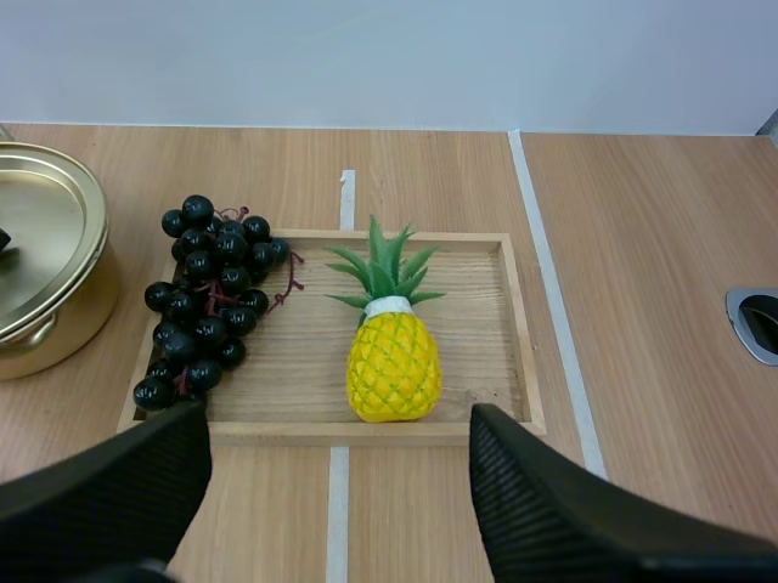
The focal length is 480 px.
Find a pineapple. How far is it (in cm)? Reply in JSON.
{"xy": [393, 377], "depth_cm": 26.5}
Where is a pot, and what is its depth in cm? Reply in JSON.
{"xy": [57, 261], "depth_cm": 29.0}
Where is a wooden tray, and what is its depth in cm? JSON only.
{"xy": [285, 400], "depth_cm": 31.2}
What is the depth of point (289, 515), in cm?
28.4
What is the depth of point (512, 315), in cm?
34.1
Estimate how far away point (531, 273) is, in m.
0.385
